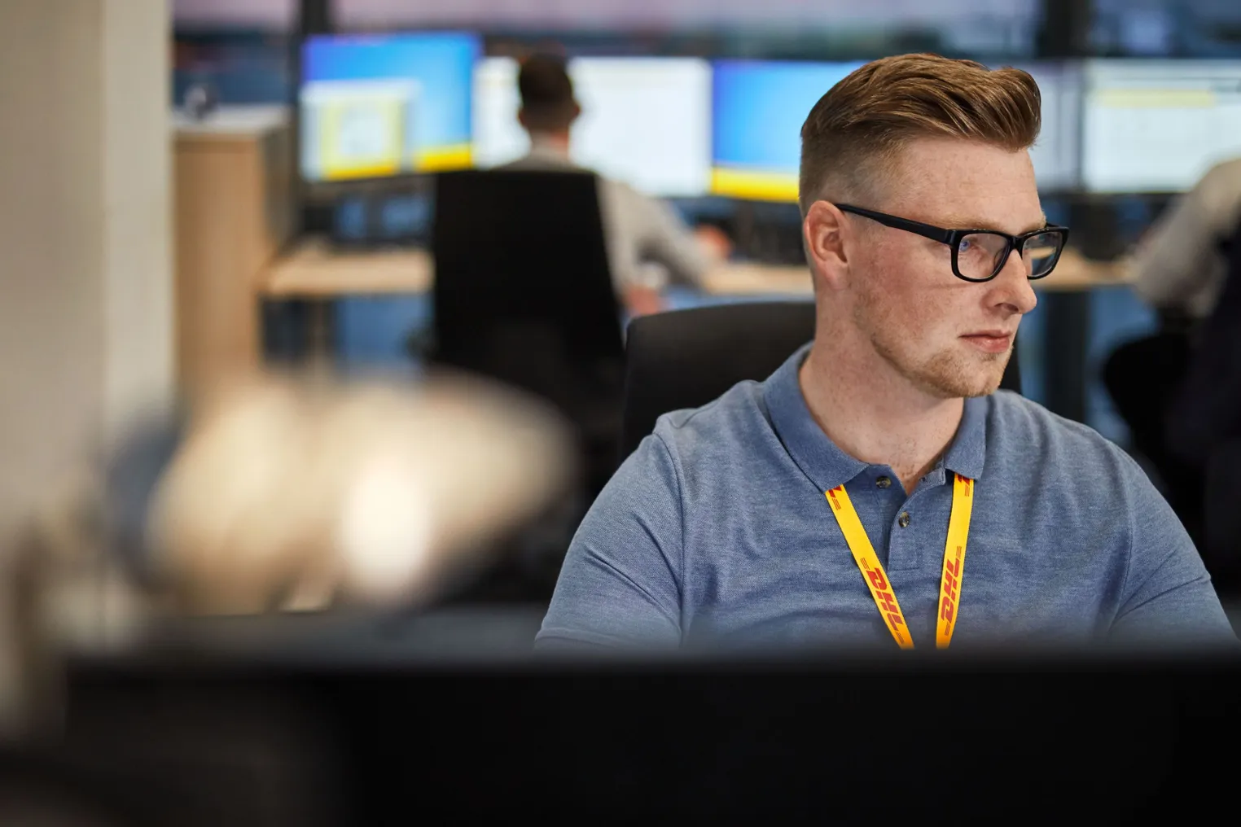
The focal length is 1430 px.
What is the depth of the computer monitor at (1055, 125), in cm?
407.8
